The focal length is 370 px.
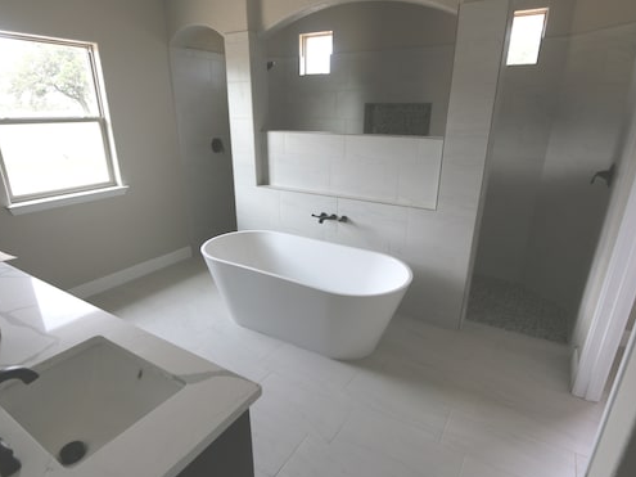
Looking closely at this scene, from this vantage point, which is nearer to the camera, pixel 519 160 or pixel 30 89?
pixel 30 89

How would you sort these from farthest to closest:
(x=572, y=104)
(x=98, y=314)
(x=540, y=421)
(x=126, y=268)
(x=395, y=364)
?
(x=126, y=268) > (x=572, y=104) > (x=395, y=364) > (x=540, y=421) > (x=98, y=314)

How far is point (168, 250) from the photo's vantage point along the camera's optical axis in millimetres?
3927

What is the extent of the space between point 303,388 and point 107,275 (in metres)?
2.27

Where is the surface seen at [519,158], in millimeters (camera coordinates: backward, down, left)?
(-3309, -708, -1802)

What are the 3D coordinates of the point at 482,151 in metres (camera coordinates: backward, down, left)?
(-2.40, -0.56, -1.06)

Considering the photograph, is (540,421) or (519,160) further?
(519,160)

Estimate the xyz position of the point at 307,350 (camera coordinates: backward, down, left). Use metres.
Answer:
(-2.53, 0.77, 0.07)

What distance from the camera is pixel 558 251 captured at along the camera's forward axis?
313 centimetres

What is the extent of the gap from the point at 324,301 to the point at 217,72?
3.04 m

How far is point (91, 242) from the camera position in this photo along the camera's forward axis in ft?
10.7

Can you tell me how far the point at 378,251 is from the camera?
2978 mm

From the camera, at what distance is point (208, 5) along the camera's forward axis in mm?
3171

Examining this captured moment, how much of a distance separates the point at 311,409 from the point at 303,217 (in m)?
1.68

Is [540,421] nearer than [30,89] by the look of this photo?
Yes

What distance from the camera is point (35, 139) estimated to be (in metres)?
2.83

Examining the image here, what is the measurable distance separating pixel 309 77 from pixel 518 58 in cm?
211

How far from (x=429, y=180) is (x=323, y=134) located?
964 millimetres

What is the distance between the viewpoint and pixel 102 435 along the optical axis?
3.58 ft

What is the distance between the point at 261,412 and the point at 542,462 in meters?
1.42

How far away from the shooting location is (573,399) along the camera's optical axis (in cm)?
211

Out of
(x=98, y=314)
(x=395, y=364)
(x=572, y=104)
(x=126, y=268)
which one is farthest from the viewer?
(x=126, y=268)

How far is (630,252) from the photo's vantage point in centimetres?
180
